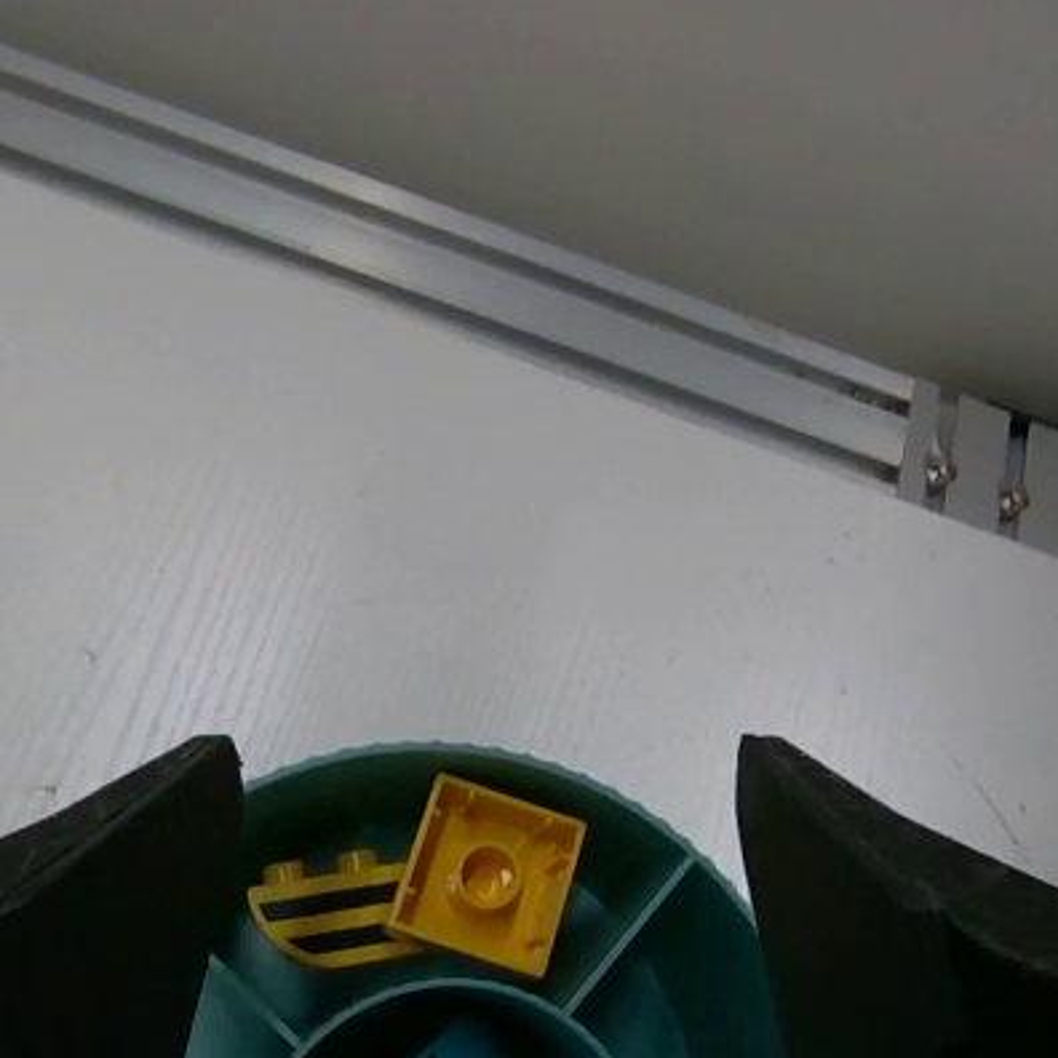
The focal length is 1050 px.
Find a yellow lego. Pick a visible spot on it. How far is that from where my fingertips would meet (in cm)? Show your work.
Where the fingertips would meet: at (479, 760), depth: about 14.9 cm
Yellow lego: at (492, 864), depth: about 20.8 cm
Ahead = object depth - fingertip depth = 20.8 - 14.9 = 5.9 cm
Right of the fingertips: about 0.0 cm
Down from the fingertips: about 2.7 cm
Straight-line distance = sqrt(ahead^2 + right^2 + down^2) = sqrt(5.9^2 + 0.0^2 + 2.7^2) = 6.5 cm
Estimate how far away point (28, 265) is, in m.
0.32
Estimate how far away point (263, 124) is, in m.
0.38
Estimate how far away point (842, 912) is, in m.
0.10
